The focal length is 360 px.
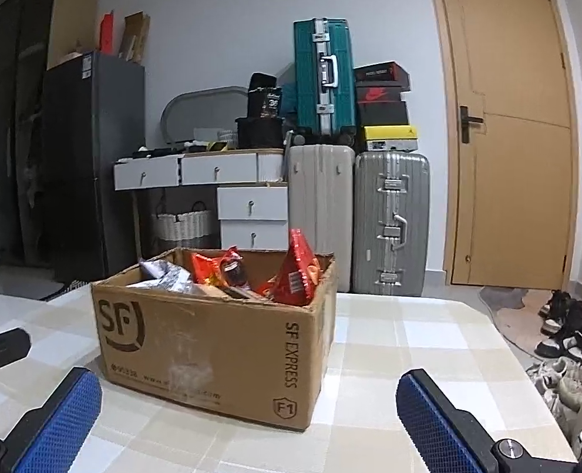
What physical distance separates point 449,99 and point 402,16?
59.0cm

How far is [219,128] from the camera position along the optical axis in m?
2.13

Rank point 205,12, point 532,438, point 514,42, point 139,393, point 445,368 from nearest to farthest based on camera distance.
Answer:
point 532,438, point 139,393, point 445,368, point 514,42, point 205,12

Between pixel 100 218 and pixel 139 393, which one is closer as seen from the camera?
pixel 139 393

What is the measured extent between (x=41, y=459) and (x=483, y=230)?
2.30 metres

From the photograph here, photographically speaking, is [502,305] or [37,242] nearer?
[502,305]

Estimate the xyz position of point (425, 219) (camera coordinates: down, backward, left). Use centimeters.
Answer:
(-9.1, -166.0, -65.0)

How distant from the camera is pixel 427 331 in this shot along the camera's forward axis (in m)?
0.43

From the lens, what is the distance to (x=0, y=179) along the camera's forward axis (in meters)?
2.13

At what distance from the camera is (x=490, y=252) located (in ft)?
6.56

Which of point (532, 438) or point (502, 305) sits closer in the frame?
point (532, 438)

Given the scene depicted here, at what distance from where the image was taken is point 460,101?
6.215 feet

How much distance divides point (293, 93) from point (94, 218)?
53.11 inches

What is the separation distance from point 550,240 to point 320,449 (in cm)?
232.4

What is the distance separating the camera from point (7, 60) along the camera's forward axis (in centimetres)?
191.4

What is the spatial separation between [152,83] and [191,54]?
339 mm

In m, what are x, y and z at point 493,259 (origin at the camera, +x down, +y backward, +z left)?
(0.112, -1.999, -1.271)

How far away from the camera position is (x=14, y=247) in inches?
87.85

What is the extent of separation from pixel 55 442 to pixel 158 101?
2.51m

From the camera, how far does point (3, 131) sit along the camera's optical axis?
203.4 cm

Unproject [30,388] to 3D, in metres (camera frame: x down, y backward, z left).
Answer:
(0.147, -0.265, 0.257)

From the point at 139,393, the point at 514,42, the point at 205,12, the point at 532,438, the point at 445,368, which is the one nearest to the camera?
the point at 532,438

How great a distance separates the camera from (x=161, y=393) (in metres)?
0.28
